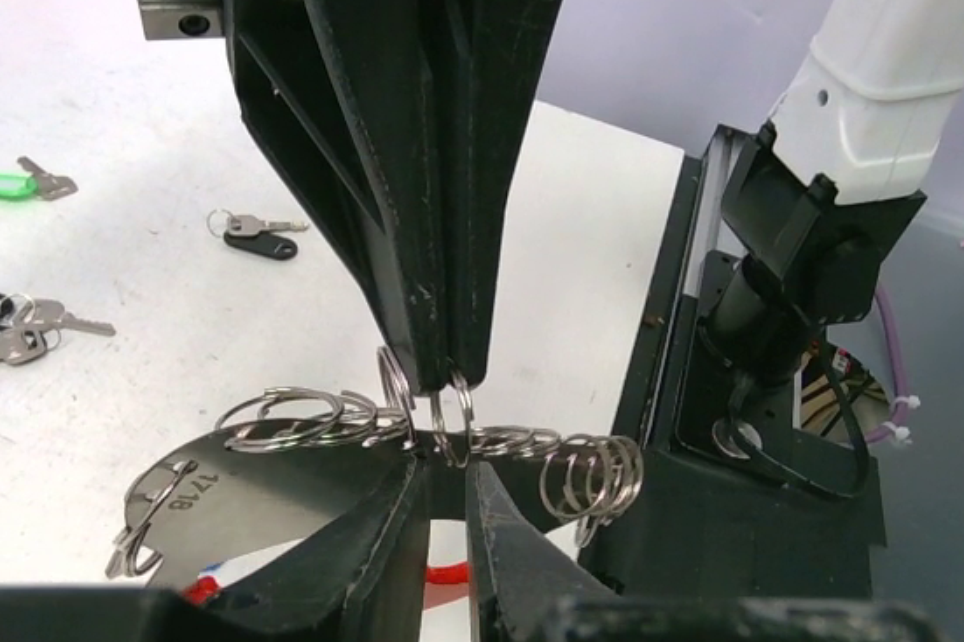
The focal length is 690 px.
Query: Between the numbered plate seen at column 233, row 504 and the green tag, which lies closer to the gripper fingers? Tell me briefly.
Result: The numbered plate, it's closer.
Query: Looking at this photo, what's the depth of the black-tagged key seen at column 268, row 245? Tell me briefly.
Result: Close to 44.3 cm.
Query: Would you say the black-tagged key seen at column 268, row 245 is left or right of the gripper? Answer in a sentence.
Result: It's left for the black-tagged key seen at column 268, row 245.
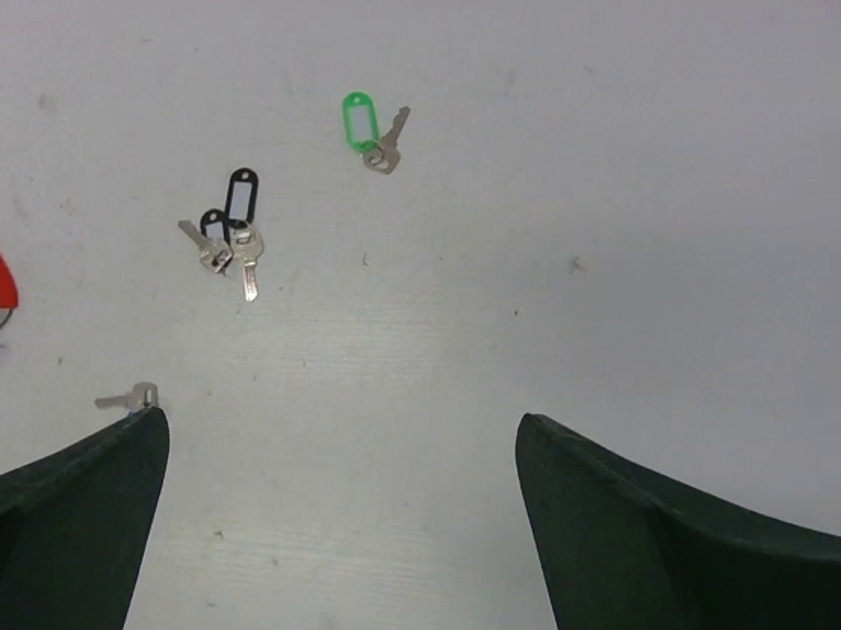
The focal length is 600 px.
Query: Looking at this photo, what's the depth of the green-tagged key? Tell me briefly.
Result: Close to 44.2 cm.
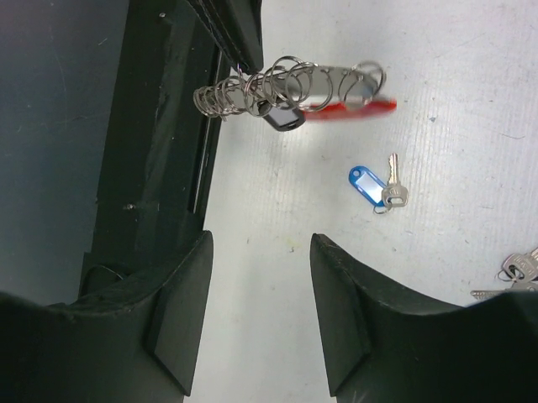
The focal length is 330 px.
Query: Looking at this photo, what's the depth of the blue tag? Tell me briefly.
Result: Close to 33.0 cm.
